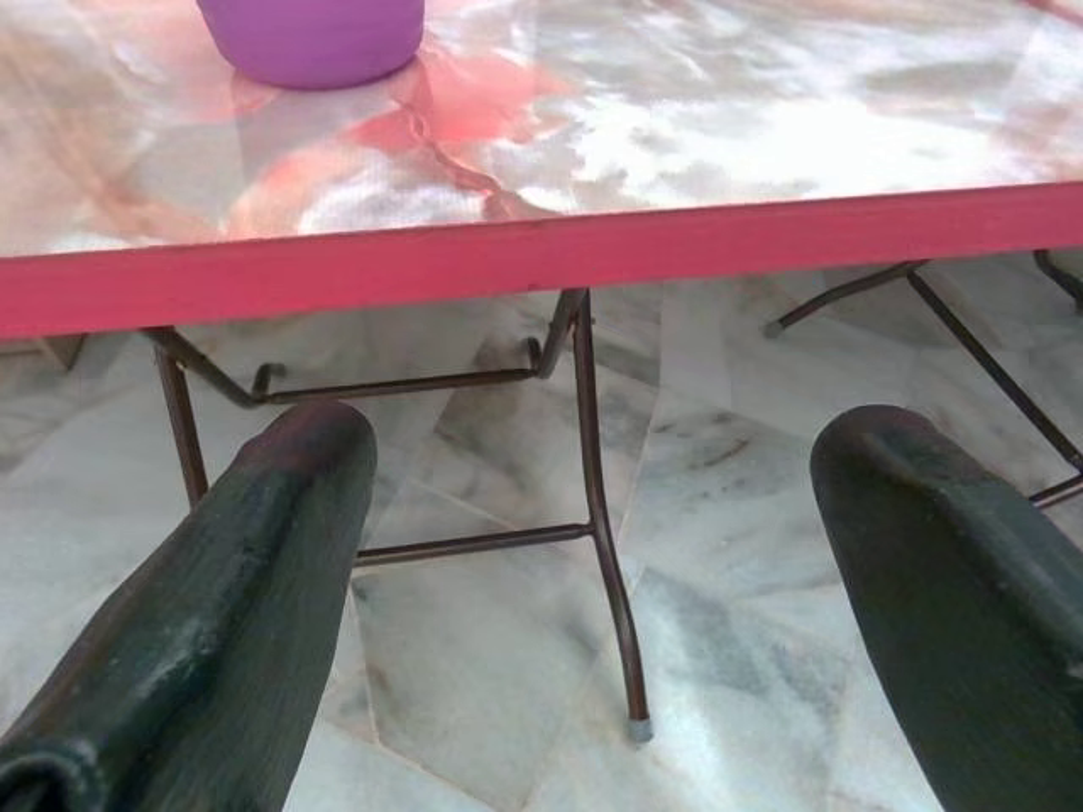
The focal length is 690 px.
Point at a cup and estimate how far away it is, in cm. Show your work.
Pixel: (313, 39)
Opposite edges: (215, 45), (418, 45)
Apparent span = 418 - 215 = 203 px
Real span ~ 5.4 cm
Distance from the camera = focal length * real span / apparent span = 690 * 5.4 / 203 = 18.4 cm
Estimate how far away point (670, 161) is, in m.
0.171
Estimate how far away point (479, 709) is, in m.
0.742
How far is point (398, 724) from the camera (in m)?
0.730
